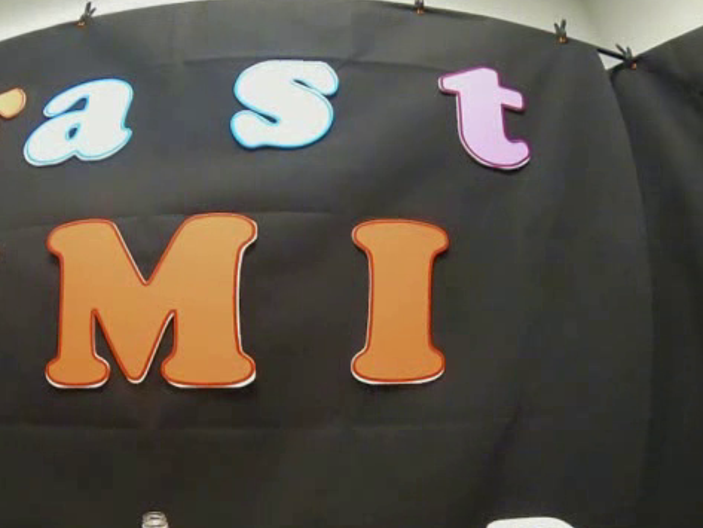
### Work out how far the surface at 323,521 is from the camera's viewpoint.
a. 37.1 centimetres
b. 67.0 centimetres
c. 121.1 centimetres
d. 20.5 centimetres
b. 67.0 centimetres

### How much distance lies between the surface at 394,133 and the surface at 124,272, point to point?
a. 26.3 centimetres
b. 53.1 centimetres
b. 53.1 centimetres

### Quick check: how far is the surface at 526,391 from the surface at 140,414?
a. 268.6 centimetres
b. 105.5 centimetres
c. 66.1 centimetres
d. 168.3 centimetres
c. 66.1 centimetres

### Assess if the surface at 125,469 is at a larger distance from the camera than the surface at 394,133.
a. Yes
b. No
b. No

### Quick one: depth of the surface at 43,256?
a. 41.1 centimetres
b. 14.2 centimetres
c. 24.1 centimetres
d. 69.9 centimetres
d. 69.9 centimetres

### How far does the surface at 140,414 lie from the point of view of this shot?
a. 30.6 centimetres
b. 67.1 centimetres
b. 67.1 centimetres

